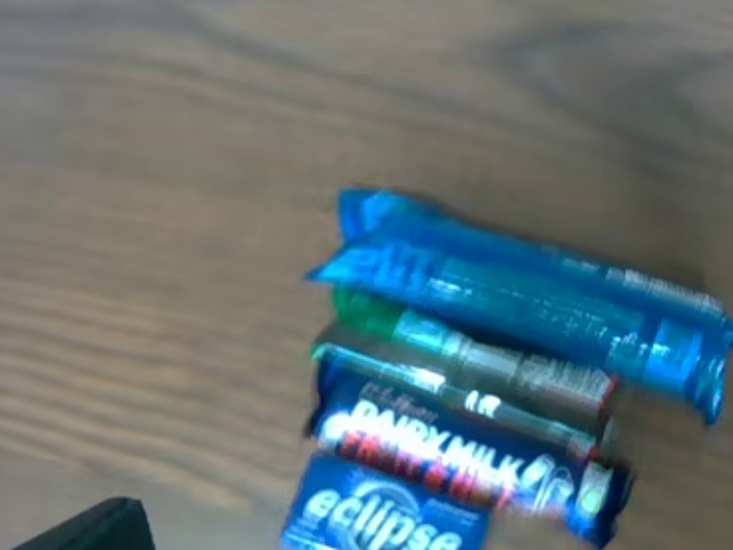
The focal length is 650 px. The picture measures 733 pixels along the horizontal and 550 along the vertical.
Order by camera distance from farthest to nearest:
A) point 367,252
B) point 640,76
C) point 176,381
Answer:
point 640,76 → point 176,381 → point 367,252

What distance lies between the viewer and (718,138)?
1.039 feet

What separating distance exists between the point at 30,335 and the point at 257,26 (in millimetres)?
202

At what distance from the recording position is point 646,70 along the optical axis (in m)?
0.336

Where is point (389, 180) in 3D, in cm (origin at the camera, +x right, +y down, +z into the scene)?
(1.3, -4.8, 33.3)

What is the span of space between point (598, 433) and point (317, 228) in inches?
6.51

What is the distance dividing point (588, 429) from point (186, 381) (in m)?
0.184

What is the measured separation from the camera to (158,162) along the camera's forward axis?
1.162 ft

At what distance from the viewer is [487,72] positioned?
1.143 feet

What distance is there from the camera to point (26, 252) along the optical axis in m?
0.345

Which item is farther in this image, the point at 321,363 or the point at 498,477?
the point at 321,363

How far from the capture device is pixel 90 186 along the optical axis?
1.163 ft

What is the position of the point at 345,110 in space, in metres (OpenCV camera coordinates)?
(-0.010, -0.087, 0.351)

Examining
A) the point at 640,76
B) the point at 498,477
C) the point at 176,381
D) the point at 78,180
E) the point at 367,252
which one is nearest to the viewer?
the point at 498,477

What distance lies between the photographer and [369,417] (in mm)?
273

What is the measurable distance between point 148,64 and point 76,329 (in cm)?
15.2

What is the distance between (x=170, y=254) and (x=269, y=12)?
151 millimetres

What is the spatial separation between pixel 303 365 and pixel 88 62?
217 mm

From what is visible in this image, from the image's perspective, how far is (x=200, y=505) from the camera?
11.38 inches

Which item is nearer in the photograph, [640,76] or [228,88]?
[640,76]

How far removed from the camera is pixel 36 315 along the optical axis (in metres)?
0.332

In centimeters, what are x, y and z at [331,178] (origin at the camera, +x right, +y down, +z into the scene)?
(-1.7, -4.9, 33.8)

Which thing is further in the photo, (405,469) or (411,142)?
(411,142)
